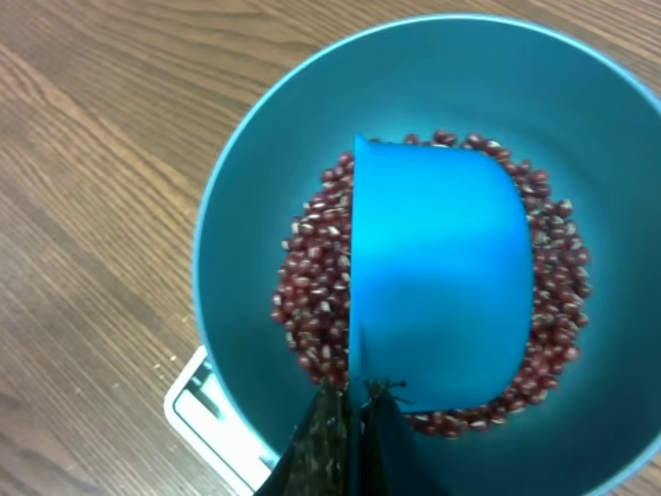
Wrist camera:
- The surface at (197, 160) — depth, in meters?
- 0.287 m.
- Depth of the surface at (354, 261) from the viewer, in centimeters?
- 10.3 cm.
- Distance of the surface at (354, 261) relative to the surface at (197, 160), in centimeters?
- 21.2 cm.
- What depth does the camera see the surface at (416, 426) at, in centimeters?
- 17.6 cm.
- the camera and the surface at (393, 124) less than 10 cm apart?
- No.
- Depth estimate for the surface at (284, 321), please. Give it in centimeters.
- 18.8 cm.
